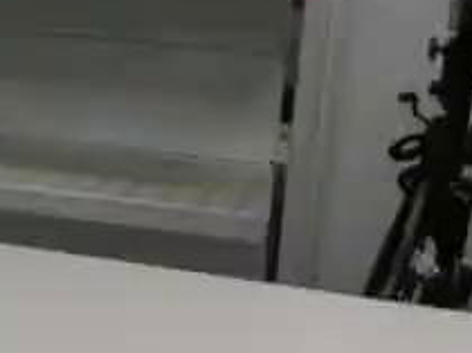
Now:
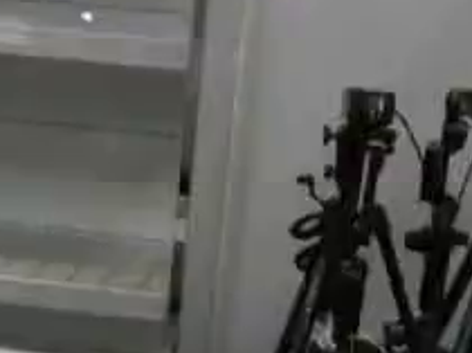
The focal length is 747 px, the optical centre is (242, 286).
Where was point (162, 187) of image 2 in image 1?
[262, 107]
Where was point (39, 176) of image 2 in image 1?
[131, 96]
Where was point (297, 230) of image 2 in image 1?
[397, 151]
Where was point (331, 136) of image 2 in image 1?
[438, 49]
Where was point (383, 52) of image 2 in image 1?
out of view
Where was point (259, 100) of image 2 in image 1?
[357, 14]
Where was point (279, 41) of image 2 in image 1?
out of view
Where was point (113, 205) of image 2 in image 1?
[205, 126]
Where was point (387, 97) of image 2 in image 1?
out of view
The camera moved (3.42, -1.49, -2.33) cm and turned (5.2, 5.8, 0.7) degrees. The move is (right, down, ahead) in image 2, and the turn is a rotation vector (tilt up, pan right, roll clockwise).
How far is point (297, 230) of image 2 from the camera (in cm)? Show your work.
Match in image 1: (397, 151)
Lens distortion: small
Without the rotation = (397, 151) rotated by (-5.2, -5.8, -0.7) degrees = (317, 220)
Disparity in x = 317 − 297 = 20 px
Pixels from centre = 317 − 242 = 75 px
Depth = (focal length × move right − pixels from centre × move ahead) / disparity = (747 × 3.42 − 75 × (-2.33)) / 20 = (2554.74 − (-174.75)) / 20 = 2729.49 / 20 = 136.5 cm
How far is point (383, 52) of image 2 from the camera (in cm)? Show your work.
Match in image 1: out of view, so can't triangulate
Estimated depth ≈ 152.1 cm
